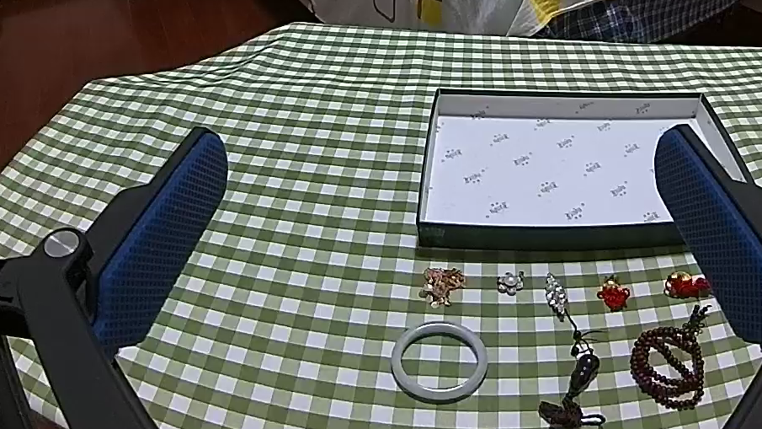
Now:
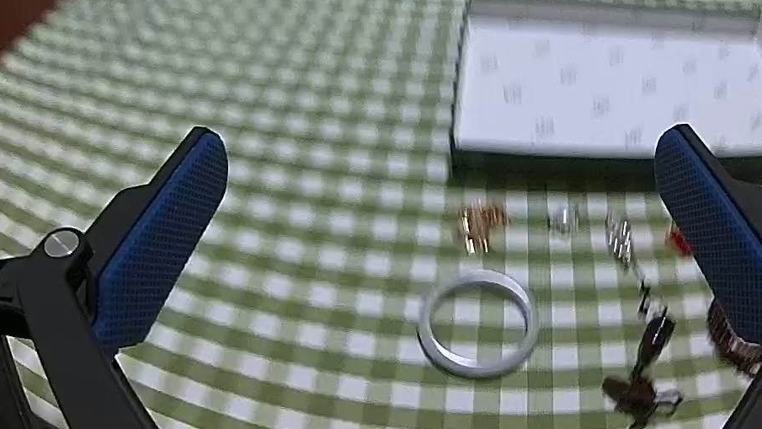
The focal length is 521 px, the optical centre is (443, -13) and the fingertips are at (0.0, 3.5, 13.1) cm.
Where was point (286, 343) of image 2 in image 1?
[288, 376]
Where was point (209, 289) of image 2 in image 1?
[223, 335]
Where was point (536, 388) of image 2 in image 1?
[485, 411]
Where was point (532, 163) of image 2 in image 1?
[487, 234]
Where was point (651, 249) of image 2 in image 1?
[584, 303]
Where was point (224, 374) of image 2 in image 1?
[238, 400]
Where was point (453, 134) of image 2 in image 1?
[421, 210]
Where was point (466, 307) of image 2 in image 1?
[429, 349]
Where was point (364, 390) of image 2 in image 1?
[349, 411]
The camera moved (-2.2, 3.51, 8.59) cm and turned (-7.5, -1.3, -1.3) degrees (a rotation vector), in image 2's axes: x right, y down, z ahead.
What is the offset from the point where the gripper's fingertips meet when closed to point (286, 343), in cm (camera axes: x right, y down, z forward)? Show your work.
In image 1: (288, 376)
Lens distortion: too large to triangulate
Estimated depth ≈ 23.4 cm
Right of the camera ≈ -8.9 cm
Down from the camera ≈ 20.2 cm
Offset = (right, down, depth) − fingertips = (-8.9, 20.2, 23.4) − (0.0, 3.5, 13.1) = (-8.9, 16.7, 10.3) cm
Between the fingers? no
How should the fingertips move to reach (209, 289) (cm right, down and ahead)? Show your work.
In image 1: (223, 335)
Lens distortion: too large to triangulate
Estimated depth ≈ 25.7 cm
Right of the camera ≈ -14.5 cm
Down from the camera ≈ 18.7 cm
Offset = (right, down, depth) − fingertips = (-14.5, 18.7, 25.7) − (0.0, 3.5, 13.1) = (-14.5, 15.2, 12.6) cm
Between the fingers? no
